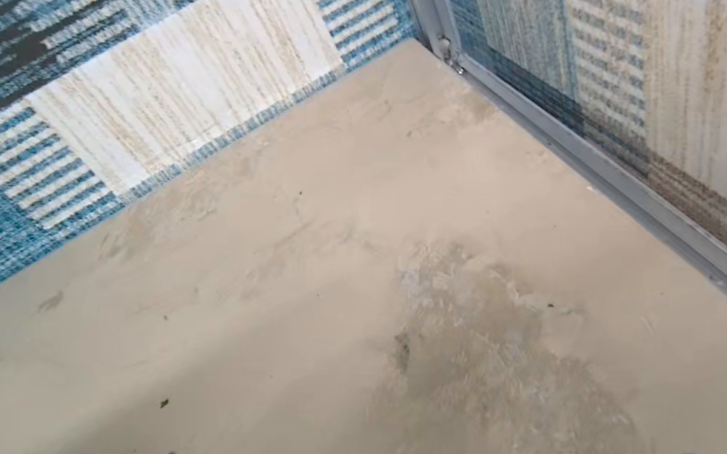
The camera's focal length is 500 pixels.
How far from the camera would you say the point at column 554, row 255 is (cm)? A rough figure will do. Depth: 27cm.
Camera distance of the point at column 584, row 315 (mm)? That's 237mm.
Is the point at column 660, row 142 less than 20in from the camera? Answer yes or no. Yes
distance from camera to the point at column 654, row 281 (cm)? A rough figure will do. 23cm from the camera.
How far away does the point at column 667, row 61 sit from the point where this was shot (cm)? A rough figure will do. 24cm from the camera.
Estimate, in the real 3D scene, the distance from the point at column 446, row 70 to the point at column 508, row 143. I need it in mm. I get 117mm.
